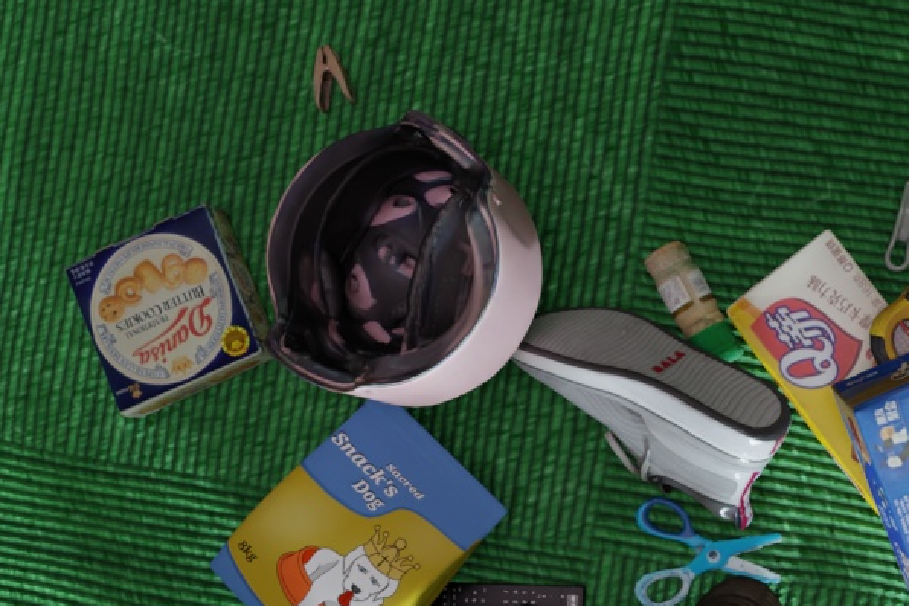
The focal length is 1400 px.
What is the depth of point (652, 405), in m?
1.114
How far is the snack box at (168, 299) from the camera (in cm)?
123.5
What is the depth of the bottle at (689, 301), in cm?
117.4
